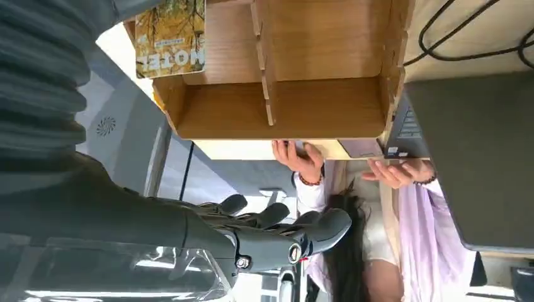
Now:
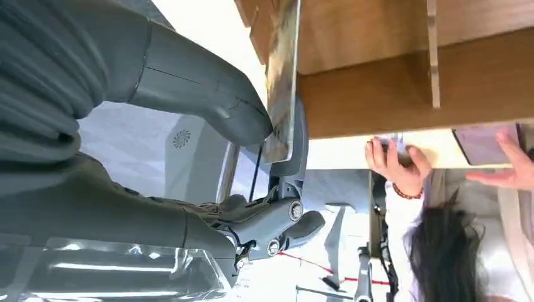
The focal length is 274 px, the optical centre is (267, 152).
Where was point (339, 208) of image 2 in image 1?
[271, 193]
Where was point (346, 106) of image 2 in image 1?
[217, 118]
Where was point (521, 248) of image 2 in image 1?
[391, 223]
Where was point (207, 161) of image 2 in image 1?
[136, 149]
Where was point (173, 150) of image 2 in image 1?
[97, 137]
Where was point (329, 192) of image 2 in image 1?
[263, 179]
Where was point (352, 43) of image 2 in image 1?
[226, 69]
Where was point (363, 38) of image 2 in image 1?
[233, 66]
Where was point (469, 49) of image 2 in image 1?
[301, 83]
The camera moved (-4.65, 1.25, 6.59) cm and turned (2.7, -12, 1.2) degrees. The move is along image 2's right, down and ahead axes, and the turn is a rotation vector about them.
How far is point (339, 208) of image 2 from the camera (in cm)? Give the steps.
Same point in image 1: (271, 193)
Lens distortion: small
Corrected for the turn = (271, 193) rotated by (-2.7, 12, -1.2) degrees = (331, 207)
Disparity in x = 331 - 339 = -8 px, too small to triangulate
Estimated depth ≈ 376.4 cm
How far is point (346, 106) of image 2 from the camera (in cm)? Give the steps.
Same point in image 1: (217, 118)
Lens distortion: small
Corrected for the turn = (217, 118) rotated by (-2.7, 12, -1.2) degrees = (274, 132)
Disparity in x = 274 - 346 = -72 px
Pixels from centre = 274 - 267 = 7 px
Depth = (focal length × move right - pixels from centre × move ahead) / disparity = (274 × (-4.65) - 7 × 6.59) / (-72) = (-1274.1 - 46.13) / (-72) = -1320.23 / (-72) = 18.3 cm
